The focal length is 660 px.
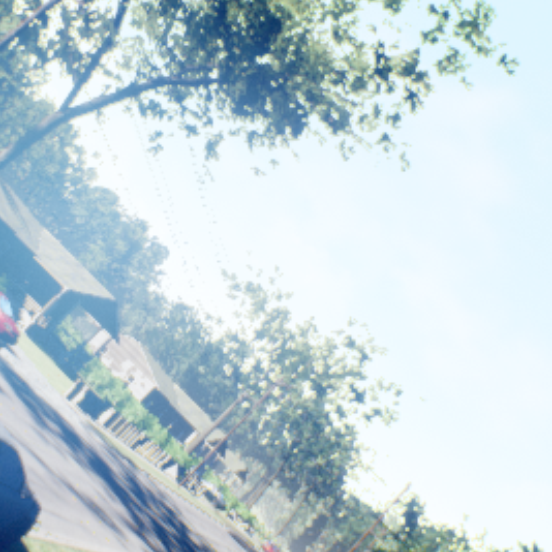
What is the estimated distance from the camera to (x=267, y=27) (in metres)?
23.5

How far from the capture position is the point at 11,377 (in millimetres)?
24928

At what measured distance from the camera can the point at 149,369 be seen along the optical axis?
72972mm

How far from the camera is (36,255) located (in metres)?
47.6

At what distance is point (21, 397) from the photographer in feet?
76.5

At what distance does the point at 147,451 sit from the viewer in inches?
1891

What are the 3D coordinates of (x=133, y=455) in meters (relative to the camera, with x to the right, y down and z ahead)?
(-9.13, 11.16, 40.74)

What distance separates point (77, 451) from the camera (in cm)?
2453

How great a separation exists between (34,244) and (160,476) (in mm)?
19553

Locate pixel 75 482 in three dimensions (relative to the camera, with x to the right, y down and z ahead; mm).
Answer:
(-6250, 6323, 19814)

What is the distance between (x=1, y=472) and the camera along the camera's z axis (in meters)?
9.08

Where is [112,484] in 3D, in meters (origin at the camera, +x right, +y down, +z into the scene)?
(-6.56, 8.17, 25.59)

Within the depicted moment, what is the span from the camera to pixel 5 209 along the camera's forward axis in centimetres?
4465
